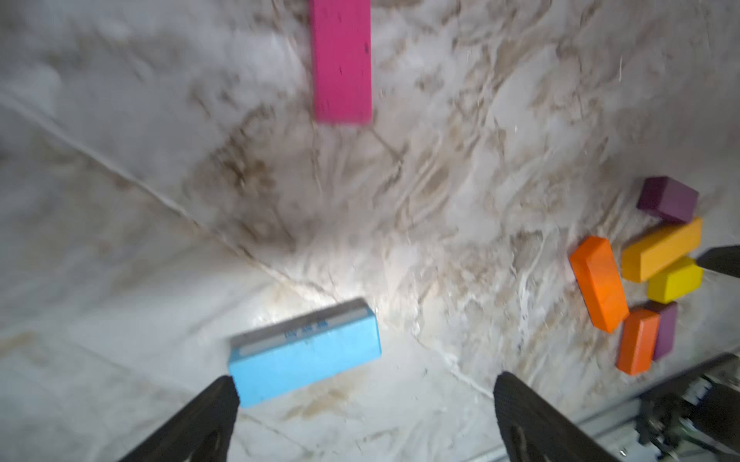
Q1. Quick sanity check: is the yellow block @ [661, 247] closer than 0.8 metres to the end effector tips? Return a boolean.
A1. true

Q2. L/R offset to the purple block @ [666, 310] from the tips? No need to be exact.
A2. It's 0.31 metres right.

Q3. For alignment with the pink block @ [340, 18], how should the TCP move sideways and vertically in the tool frame? No need to be exact.
A3. 0.01 metres left and 0.12 metres up in the gripper's frame.

